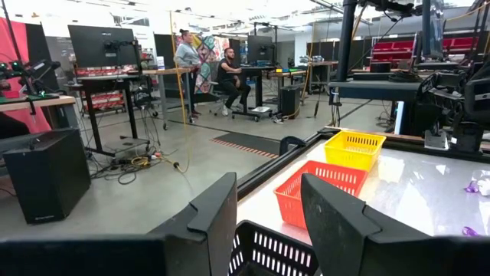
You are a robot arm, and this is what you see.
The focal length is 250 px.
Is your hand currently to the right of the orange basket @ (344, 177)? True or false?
false

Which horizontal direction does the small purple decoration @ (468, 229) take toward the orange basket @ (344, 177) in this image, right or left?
left

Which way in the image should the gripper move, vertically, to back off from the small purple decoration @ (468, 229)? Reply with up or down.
up

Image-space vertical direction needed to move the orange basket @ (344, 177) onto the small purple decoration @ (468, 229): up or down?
down

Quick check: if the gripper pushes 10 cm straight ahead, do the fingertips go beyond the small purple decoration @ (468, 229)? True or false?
false

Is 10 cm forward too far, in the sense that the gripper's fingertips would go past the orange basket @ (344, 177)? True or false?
false

